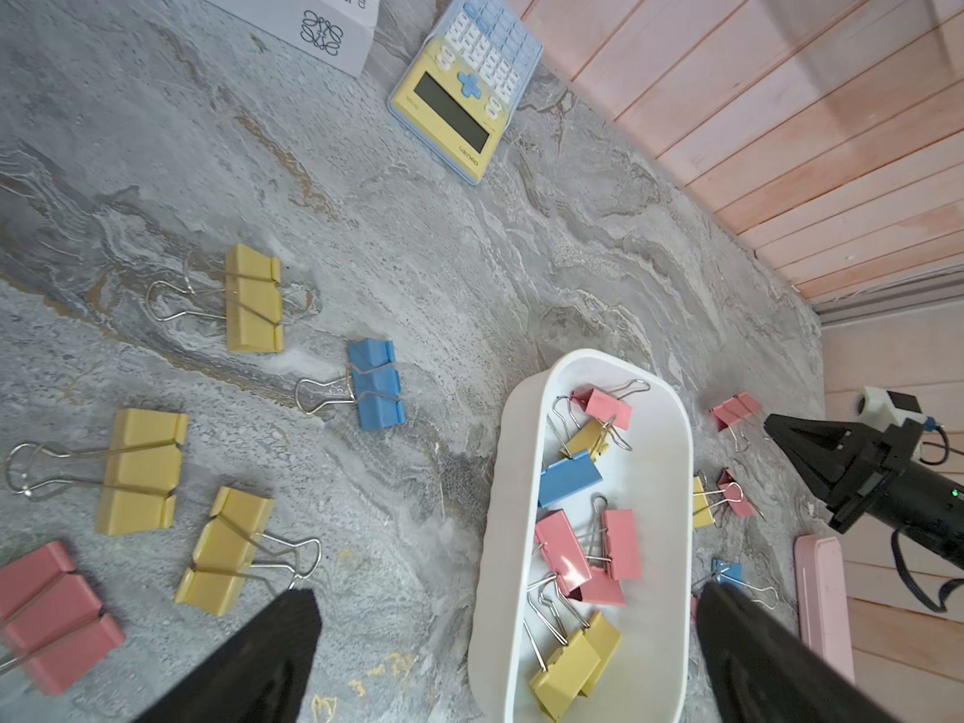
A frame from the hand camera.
Q: To get the yellow clip near [254, 309] sharp after focusing on the blue clip near [567, 475], would the focus have to move farther out?
A: no
Q: If a cursor that belongs on the pink clip near [555, 538] sat on the yellow clip near [254, 309] instead, which way would it be off, right or left?
A: left
Q: Suppose the yellow clip near [254, 309] is slid to the left in the camera's view while the gripper stays still. Relative to the gripper, is the yellow clip near [254, 309] moving away from it or toward it?
A: away from it
